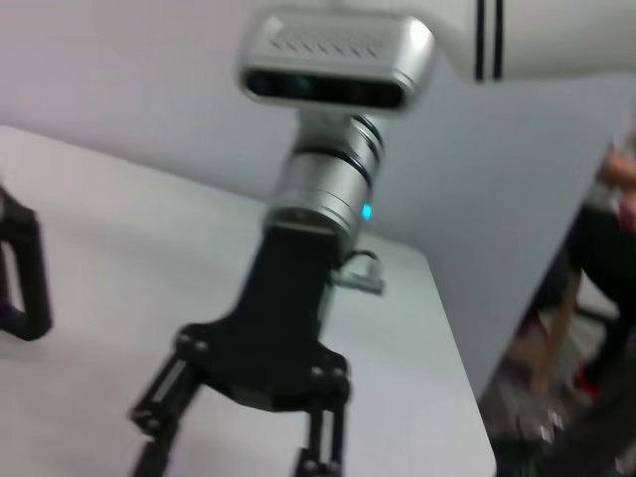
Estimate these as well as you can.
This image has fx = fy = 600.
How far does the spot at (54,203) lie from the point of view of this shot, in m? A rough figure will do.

The spot at (54,203) sits about 0.64 m away.

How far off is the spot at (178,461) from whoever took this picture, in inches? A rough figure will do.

15 in.

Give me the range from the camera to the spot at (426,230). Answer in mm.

836 mm or so.

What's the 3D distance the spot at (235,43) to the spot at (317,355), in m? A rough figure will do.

My estimate is 0.53 m.

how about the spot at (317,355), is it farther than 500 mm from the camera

no

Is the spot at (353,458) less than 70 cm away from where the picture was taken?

yes

